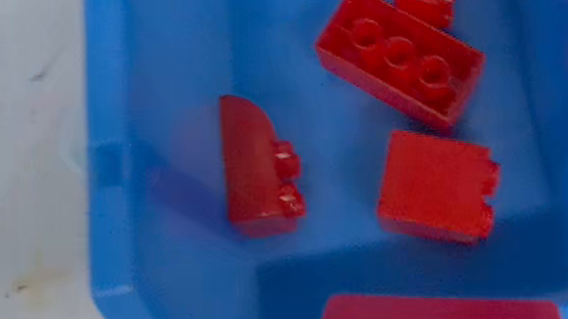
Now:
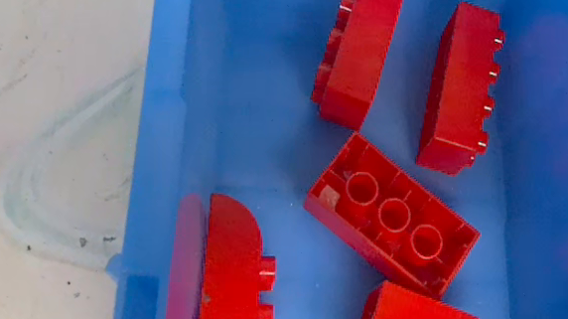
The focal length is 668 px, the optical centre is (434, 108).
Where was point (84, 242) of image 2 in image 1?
hidden
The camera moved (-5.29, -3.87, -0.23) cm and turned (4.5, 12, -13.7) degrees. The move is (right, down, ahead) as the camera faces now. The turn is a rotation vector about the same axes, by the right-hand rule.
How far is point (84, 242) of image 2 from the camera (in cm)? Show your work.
Match in image 1: hidden, so can't triangulate
Estimated depth ≈ 25.5 cm
